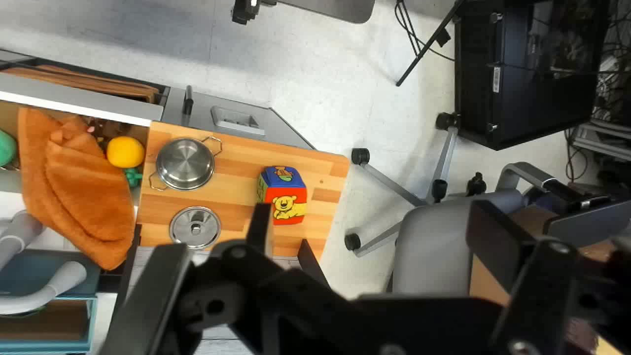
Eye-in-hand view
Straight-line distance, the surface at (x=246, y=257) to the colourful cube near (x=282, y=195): 51.0 cm.
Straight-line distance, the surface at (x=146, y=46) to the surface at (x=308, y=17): 54.6 cm.
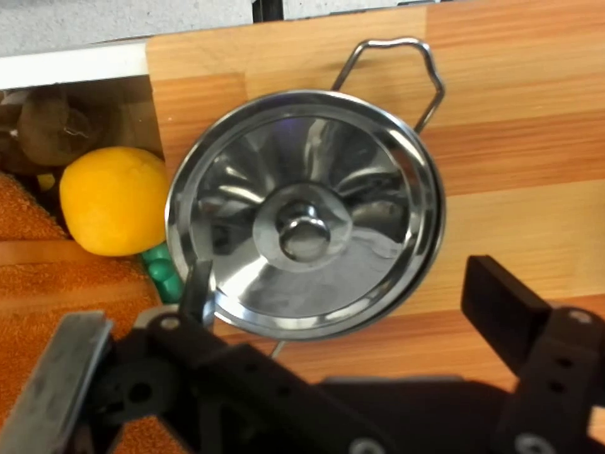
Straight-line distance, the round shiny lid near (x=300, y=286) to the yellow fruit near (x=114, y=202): 11.8 cm.
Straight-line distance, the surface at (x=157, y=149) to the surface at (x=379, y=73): 14.4 cm.
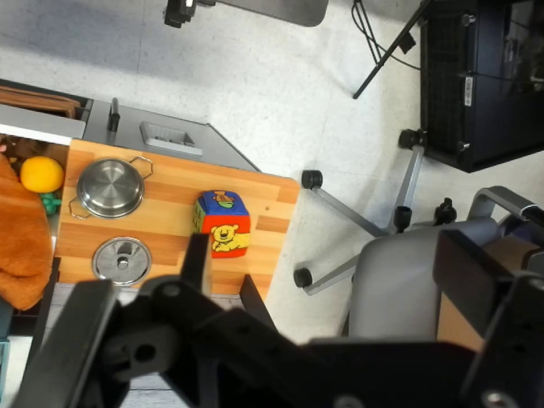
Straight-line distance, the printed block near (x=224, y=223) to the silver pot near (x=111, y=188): 17.9 cm.
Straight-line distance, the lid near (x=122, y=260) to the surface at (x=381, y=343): 66.5 cm.
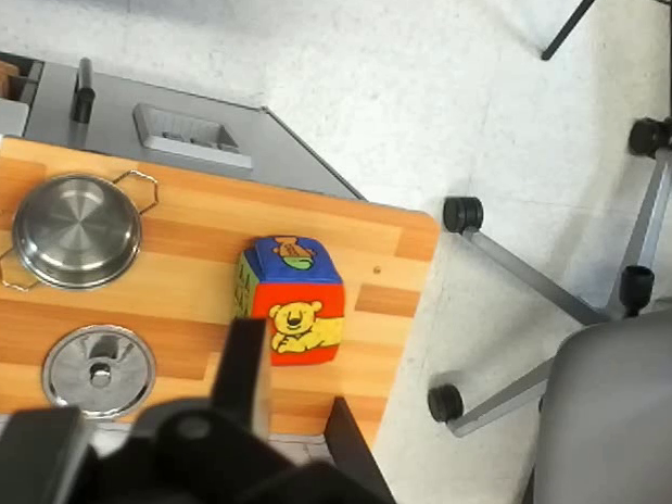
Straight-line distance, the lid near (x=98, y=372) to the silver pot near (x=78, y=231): 14.6 cm.
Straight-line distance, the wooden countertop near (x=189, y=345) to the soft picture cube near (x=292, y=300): 15.7 cm.
